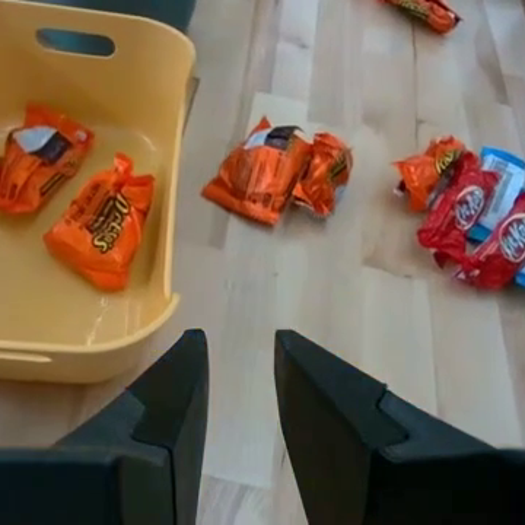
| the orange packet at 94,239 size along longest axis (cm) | 6.8 |
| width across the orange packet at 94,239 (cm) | 4.5 |
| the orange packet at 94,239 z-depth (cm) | 25.5 |
